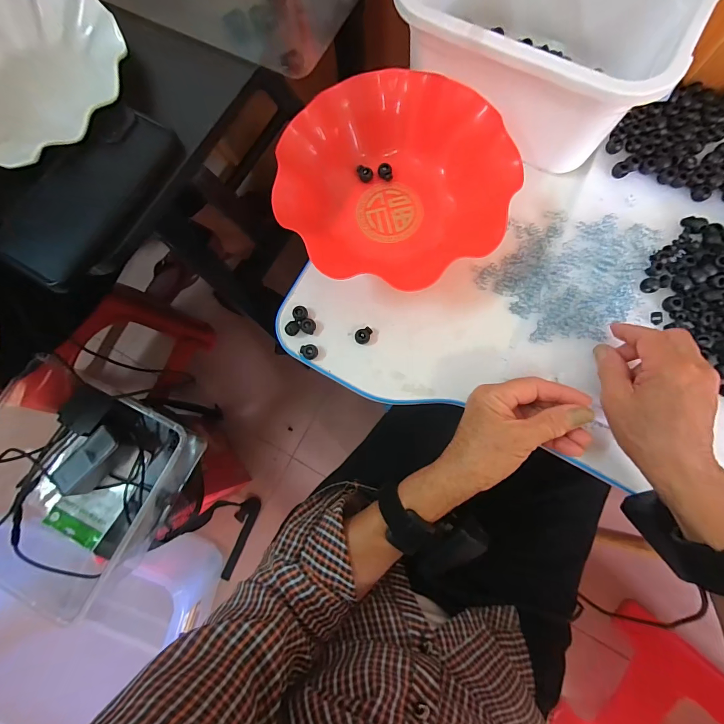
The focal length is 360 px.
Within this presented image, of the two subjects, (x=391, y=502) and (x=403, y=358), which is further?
(x=403, y=358)

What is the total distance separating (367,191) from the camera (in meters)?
0.407

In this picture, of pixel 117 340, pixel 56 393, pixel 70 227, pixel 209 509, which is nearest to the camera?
pixel 70 227

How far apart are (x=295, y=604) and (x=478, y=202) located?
422 millimetres

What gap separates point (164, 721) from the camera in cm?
19.4

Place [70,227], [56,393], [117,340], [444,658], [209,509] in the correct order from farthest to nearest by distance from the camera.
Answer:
[117,340] → [209,509] → [56,393] → [444,658] → [70,227]

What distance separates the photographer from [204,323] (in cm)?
103.7

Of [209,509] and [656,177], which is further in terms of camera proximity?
[209,509]

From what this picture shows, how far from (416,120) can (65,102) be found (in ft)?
1.091

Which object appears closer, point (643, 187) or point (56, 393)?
point (643, 187)

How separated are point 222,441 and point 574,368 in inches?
34.96

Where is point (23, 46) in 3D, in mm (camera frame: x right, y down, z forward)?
(-323, -302, 345)

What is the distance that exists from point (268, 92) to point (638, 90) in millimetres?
421

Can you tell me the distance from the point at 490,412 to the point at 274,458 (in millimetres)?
809

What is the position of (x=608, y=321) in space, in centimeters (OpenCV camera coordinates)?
(23.9, -4.0, 35.0)

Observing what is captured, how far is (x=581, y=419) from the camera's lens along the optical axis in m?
0.296

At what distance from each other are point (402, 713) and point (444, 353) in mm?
291

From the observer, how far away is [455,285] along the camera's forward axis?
37.7 cm

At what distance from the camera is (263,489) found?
0.988 meters

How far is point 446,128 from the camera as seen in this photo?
0.371 metres

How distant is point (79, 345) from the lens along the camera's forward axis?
2.105 feet

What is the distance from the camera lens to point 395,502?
0.315 meters

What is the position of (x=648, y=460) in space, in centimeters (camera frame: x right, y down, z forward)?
(21.6, 7.4, 27.2)
